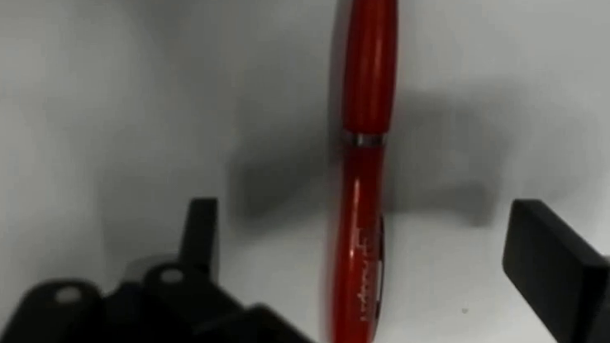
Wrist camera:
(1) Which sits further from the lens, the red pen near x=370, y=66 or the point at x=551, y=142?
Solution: the point at x=551, y=142
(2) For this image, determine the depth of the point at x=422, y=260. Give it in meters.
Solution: 0.189 m
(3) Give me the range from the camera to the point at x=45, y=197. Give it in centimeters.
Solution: 16.1 cm
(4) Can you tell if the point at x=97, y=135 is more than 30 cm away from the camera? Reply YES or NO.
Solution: NO
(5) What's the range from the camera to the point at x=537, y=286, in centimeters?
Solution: 15.2 cm
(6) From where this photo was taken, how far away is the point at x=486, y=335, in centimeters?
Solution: 20.4 cm
